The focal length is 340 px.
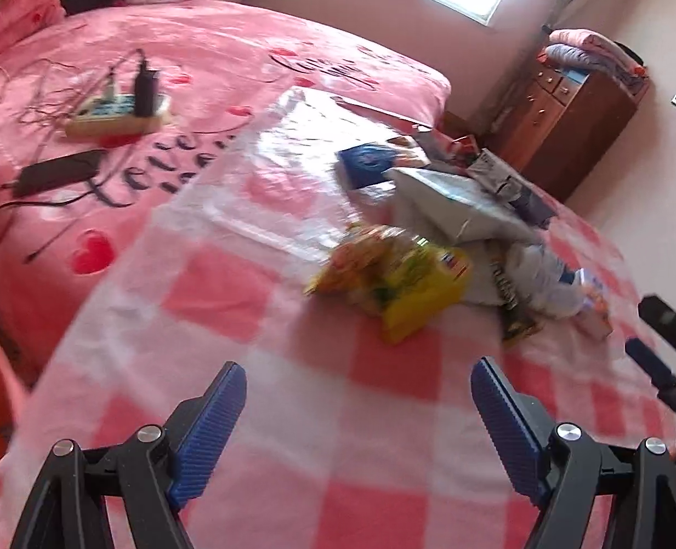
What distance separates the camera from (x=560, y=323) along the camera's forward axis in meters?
0.27

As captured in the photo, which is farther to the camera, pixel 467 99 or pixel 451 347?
pixel 467 99

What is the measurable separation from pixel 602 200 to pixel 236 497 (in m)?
1.61

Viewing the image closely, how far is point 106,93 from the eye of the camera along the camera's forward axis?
15.96 inches

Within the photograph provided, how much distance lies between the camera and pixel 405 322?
20.0 cm

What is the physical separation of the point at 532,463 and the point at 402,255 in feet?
0.49

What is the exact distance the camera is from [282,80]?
653 millimetres

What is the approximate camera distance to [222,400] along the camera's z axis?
9.4 cm

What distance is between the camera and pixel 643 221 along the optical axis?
0.82 meters

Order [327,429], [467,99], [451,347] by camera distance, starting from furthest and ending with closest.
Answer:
1. [467,99]
2. [451,347]
3. [327,429]

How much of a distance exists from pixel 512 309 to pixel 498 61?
253.3cm

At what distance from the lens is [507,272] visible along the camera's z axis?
26.5cm

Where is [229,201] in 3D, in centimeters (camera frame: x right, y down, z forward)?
(-8.1, -5.4, 23.8)

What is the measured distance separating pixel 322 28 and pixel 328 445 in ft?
5.72

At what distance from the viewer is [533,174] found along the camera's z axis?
4.636 ft

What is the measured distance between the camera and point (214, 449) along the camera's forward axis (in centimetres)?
8.3

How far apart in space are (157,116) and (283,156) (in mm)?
295

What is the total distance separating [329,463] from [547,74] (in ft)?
7.25

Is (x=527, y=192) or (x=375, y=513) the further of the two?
(x=527, y=192)

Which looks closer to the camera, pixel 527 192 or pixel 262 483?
pixel 262 483

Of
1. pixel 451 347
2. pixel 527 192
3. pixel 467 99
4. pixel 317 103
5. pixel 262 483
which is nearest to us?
pixel 262 483

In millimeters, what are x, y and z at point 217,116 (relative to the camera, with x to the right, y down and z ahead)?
(-204, -261, 493)

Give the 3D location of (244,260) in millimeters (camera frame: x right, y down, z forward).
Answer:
(-60, -9, 209)
